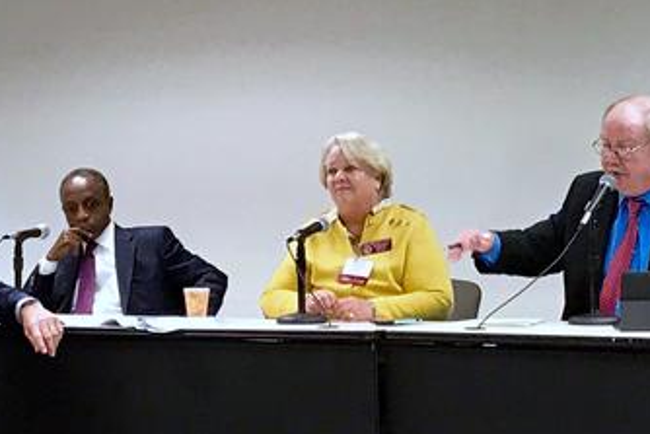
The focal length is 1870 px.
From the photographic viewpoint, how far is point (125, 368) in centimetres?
517

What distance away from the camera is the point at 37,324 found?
16.6 feet

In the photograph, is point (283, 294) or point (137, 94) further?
point (137, 94)

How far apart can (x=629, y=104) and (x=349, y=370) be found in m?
1.18

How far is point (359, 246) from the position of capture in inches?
226

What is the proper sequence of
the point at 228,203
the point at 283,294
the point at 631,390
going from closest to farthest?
the point at 631,390, the point at 283,294, the point at 228,203

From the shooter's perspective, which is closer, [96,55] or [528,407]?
[528,407]

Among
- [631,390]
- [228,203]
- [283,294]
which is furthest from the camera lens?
[228,203]

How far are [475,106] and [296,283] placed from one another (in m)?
3.24

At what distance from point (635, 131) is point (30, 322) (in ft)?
5.85

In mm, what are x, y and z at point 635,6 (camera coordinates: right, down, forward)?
(1382, -935, 8360)

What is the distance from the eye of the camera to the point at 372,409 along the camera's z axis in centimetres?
482

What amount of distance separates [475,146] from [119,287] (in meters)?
2.75

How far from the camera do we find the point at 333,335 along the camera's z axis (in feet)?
15.9

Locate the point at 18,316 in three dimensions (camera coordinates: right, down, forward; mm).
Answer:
(-851, 275, 5163)

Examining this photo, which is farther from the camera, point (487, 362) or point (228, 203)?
point (228, 203)

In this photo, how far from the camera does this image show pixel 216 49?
9.37 metres

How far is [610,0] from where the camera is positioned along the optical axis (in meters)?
8.41

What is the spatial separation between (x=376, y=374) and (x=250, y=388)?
0.38 meters

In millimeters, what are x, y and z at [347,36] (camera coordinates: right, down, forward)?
(108, -873, 9028)

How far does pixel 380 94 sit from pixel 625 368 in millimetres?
4526

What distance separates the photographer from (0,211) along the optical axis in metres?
9.93

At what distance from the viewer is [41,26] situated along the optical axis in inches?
388
